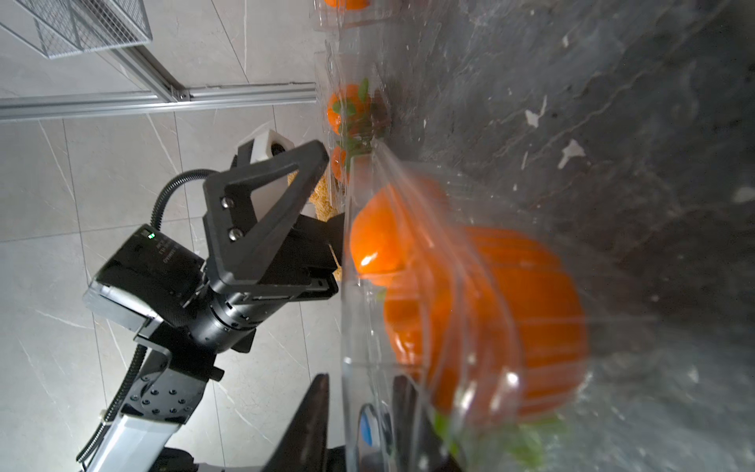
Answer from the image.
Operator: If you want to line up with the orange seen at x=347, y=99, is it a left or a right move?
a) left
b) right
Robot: a) left
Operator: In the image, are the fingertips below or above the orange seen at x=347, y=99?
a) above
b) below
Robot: b) below
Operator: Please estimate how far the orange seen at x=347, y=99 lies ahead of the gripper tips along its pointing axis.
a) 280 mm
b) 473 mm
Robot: a) 280 mm
